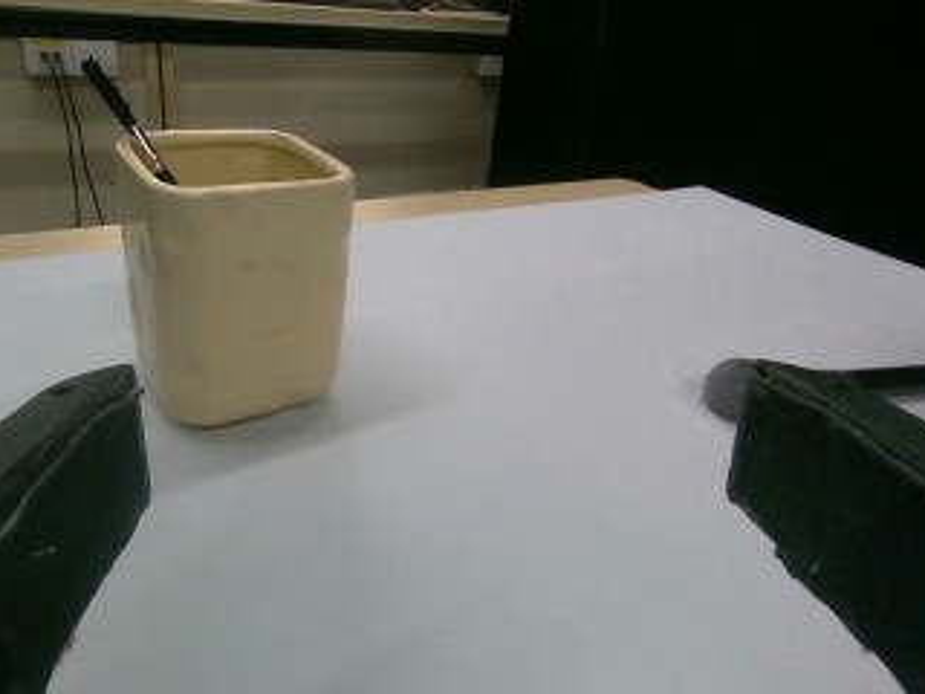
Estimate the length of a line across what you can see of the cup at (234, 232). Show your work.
Actual size ≈ 13.2 cm
Edge pixels: (234, 131), (234, 420)
Size in the image = 420 - 131 = 289 px
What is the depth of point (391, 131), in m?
1.75
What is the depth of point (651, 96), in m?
1.32
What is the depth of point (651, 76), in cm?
131.5
